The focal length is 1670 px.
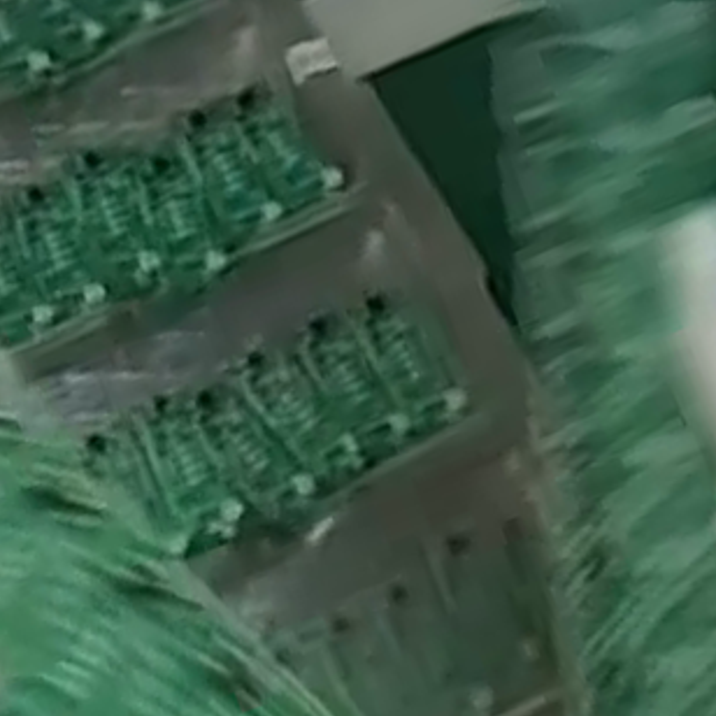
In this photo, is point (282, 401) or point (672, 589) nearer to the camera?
point (672, 589)

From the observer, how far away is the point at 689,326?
1.220 ft

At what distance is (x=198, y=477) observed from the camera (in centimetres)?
57.3

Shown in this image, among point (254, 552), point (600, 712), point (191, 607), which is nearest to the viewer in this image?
point (191, 607)

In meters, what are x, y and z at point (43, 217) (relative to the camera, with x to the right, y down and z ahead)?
(-0.114, -0.051, 0.606)

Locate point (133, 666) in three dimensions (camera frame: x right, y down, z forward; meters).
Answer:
(-0.041, 0.056, 0.302)

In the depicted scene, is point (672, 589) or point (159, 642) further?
point (672, 589)

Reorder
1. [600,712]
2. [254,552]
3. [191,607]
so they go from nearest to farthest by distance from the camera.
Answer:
1. [191,607]
2. [600,712]
3. [254,552]

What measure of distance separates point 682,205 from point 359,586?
0.769 ft

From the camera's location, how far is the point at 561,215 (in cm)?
37.1

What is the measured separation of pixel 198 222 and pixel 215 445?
86 millimetres

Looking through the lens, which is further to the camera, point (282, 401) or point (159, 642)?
point (282, 401)

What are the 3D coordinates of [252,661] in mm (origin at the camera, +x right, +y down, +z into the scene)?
(-19, 54, 293)

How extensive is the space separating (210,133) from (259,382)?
0.10 metres

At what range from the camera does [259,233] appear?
60.9 centimetres

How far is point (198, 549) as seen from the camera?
22.07 inches

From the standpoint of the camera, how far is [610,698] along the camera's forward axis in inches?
13.69

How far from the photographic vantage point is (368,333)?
1.994 feet

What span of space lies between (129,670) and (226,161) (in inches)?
13.64

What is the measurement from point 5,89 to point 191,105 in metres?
0.07

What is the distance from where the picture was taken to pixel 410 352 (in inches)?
23.84

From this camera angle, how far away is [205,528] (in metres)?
0.56

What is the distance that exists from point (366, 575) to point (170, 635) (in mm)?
283
